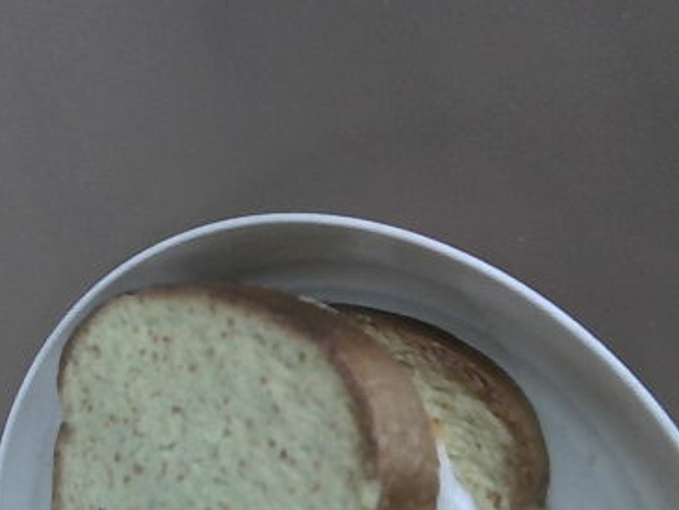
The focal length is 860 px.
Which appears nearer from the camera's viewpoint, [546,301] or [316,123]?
[546,301]

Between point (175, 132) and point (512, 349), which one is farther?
point (175, 132)

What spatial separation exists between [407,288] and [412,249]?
12 millimetres

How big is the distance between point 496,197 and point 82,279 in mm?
126

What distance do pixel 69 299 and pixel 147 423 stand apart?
0.084 metres

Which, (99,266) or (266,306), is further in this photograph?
(99,266)

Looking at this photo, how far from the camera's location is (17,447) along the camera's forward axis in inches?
9.29

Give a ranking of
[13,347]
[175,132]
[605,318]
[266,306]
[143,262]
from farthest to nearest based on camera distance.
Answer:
[13,347] > [175,132] > [143,262] > [605,318] > [266,306]

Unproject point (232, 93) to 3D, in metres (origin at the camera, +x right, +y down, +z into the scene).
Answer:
(-0.028, -0.042, 0.226)

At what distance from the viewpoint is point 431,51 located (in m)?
0.203

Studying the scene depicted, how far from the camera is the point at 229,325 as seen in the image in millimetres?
170

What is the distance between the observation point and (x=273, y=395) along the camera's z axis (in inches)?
6.49

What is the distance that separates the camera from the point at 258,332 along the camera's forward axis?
0.546 feet

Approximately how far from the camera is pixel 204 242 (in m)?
0.209

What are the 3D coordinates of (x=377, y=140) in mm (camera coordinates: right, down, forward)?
(9, -28, 210)

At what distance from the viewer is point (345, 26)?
8.35 inches

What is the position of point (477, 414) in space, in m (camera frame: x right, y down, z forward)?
(0.029, 0.034, 0.182)

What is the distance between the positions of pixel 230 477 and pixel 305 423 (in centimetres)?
2.2

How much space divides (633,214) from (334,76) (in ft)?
0.256

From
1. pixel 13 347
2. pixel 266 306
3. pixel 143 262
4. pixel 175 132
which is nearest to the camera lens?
pixel 266 306

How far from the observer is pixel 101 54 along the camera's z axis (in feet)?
0.800

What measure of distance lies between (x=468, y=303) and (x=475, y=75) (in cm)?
5.2

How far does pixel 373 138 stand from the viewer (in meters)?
0.210
